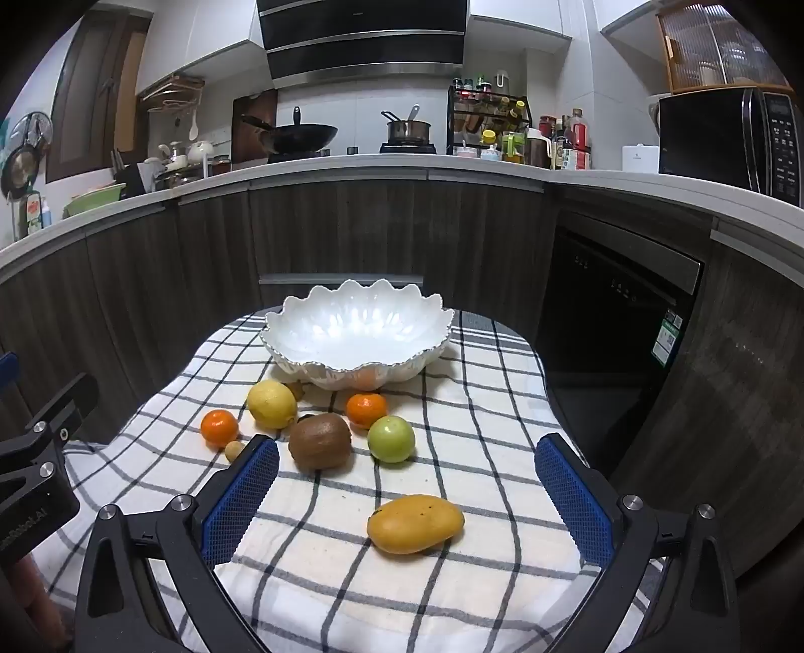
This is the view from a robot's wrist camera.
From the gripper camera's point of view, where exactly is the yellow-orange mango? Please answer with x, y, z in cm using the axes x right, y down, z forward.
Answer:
[0.8, 13.5, 20.3]
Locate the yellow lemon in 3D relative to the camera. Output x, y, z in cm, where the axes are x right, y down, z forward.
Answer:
[-14.3, 6.7, 31.0]
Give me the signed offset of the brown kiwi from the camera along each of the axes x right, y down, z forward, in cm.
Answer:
[-7.7, 9.0, 26.8]
